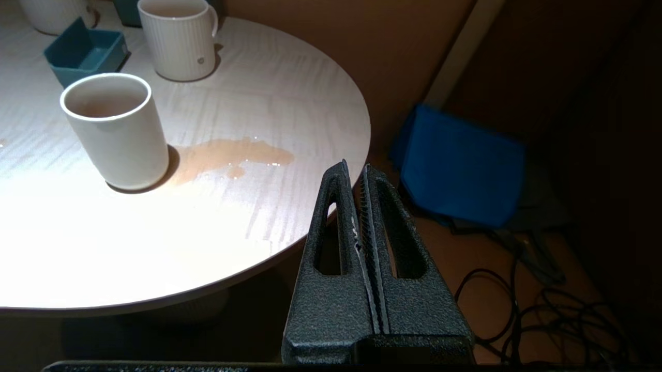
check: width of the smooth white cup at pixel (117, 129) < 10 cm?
Yes
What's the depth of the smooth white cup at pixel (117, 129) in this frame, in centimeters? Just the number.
29.2
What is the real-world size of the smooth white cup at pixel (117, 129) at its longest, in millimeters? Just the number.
120
